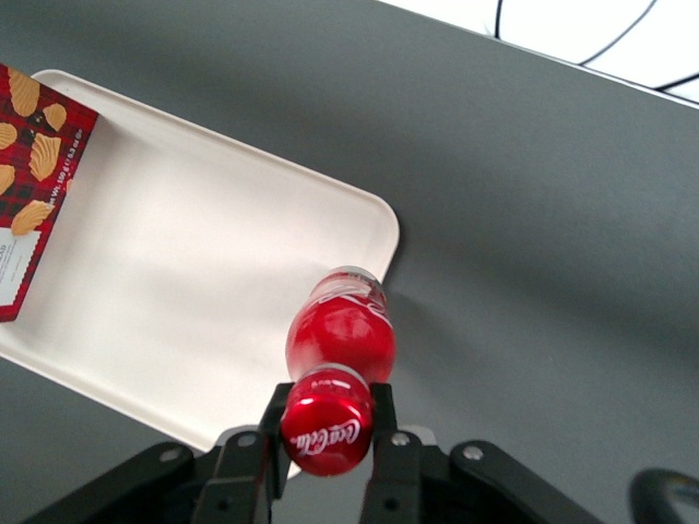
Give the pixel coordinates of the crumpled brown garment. No crumpled brown garment in view, so I can't say.
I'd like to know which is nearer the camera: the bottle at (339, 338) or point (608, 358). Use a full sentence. Between the bottle at (339, 338) and point (608, 358), the one that comes first in depth is the bottle at (339, 338).
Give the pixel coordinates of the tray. (208, 284)
